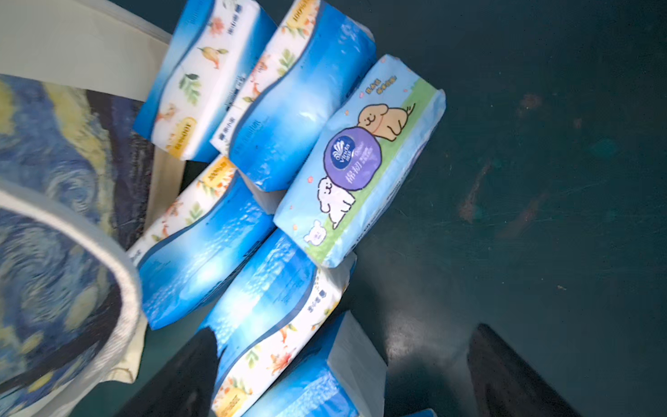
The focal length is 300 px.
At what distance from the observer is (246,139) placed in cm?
23.2

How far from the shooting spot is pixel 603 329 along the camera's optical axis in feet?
0.876

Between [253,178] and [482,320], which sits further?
[482,320]

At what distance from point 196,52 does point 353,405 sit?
0.272 metres

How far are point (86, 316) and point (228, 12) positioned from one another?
0.795 feet

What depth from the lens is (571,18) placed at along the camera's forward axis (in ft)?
0.845

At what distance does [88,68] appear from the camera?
0.201m

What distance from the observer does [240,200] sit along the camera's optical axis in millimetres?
238

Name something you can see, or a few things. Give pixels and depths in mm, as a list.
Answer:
- tissues (300, 106): 226 mm

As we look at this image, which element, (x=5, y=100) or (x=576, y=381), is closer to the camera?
(x=5, y=100)

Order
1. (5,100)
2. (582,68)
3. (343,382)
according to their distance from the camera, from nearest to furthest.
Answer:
1. (5,100)
2. (343,382)
3. (582,68)

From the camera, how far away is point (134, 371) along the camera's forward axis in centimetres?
36.8

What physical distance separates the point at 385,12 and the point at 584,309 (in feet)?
1.020

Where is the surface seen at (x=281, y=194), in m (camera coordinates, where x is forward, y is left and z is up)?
(0.246, 0.042, 0.012)

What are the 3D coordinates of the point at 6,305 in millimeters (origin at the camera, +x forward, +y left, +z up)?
(180, 188, -51)

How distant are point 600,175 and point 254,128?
0.969 feet

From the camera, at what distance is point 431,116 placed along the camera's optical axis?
19.6 cm

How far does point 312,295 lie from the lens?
0.224 meters
